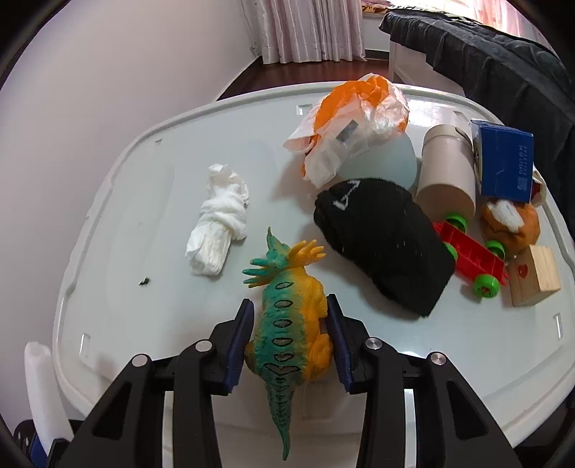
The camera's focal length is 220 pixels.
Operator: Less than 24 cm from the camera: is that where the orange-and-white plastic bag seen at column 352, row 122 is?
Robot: Yes.
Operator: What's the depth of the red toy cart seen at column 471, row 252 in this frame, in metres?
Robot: Roughly 0.111 m.
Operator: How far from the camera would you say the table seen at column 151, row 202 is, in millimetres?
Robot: Roughly 205 mm.
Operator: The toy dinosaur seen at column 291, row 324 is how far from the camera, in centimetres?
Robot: Roughly 8.5 cm.
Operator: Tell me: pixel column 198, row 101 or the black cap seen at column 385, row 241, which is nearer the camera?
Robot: The black cap seen at column 385, row 241.
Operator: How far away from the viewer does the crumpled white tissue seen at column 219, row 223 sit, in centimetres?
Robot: Roughly 14.5 cm.
